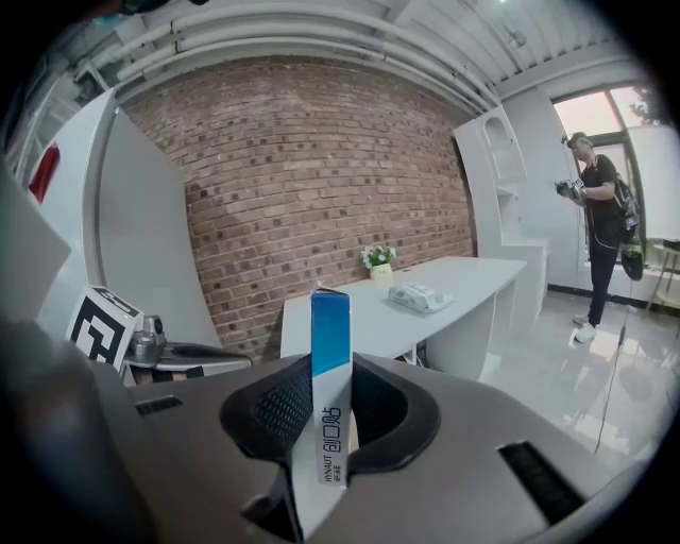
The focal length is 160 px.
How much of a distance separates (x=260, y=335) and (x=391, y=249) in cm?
85.4

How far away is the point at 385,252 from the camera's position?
84.8 centimetres

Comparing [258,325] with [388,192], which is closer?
[258,325]

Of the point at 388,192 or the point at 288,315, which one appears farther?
the point at 388,192

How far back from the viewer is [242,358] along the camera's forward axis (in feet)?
0.512

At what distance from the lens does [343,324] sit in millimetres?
87

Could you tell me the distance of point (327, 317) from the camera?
3.42 inches

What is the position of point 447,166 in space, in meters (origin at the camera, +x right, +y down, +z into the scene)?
(0.970, -0.955, 1.123)

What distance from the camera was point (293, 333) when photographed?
46.8cm

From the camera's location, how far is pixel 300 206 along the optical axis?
2.586 feet

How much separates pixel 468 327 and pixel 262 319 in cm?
111.4

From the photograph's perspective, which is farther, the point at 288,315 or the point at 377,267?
the point at 377,267

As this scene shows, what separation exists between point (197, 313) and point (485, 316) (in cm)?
130.8

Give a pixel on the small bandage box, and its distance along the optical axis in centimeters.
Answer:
[330, 393], 8.5 centimeters

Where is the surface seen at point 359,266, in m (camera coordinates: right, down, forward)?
(0.117, -0.038, 0.933)

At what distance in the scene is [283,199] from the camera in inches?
29.76

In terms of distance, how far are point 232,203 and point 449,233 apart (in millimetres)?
1546

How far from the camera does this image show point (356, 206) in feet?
2.915
